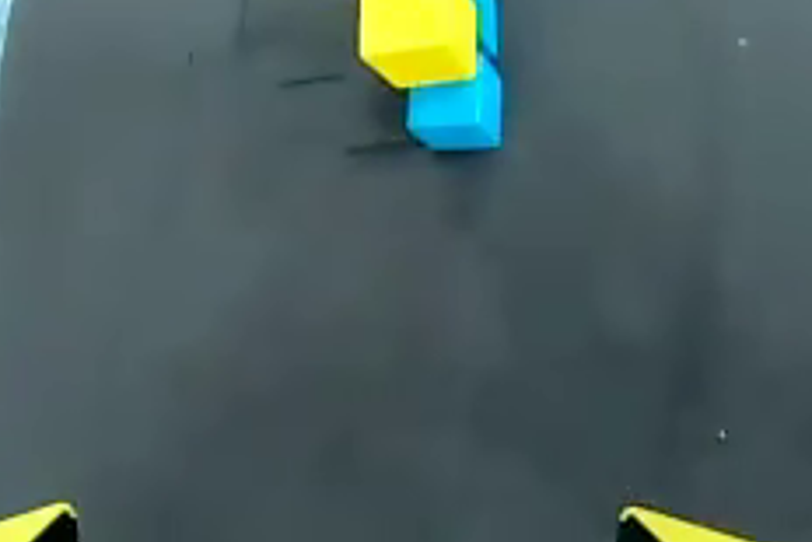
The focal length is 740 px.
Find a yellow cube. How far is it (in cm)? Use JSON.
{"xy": [421, 26], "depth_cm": 22.2}
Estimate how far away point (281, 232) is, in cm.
34.0
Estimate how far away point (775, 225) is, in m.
0.241
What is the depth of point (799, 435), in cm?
22.6
